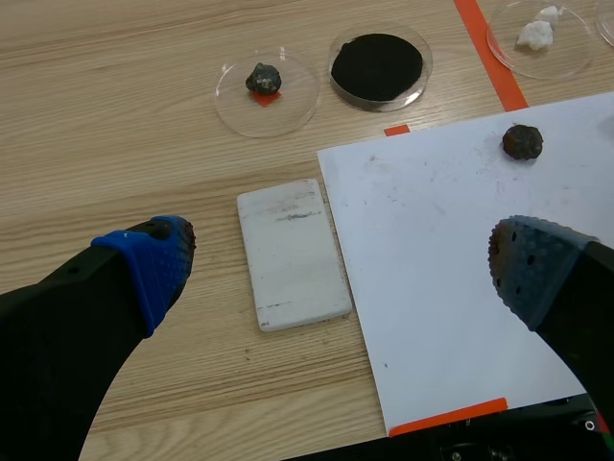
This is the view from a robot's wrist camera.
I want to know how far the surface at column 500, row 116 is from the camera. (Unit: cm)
30.6
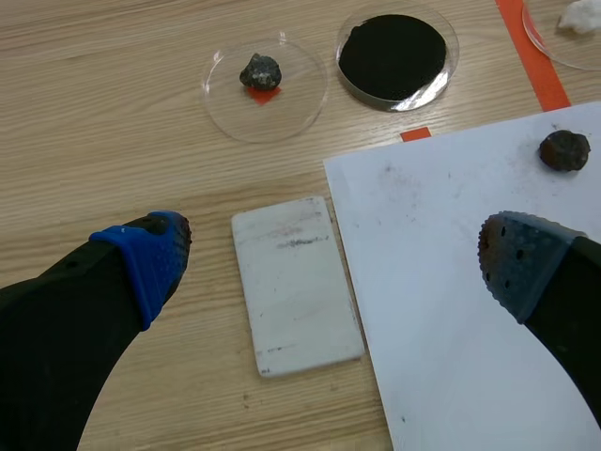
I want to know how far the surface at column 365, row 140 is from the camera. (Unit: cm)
25.9
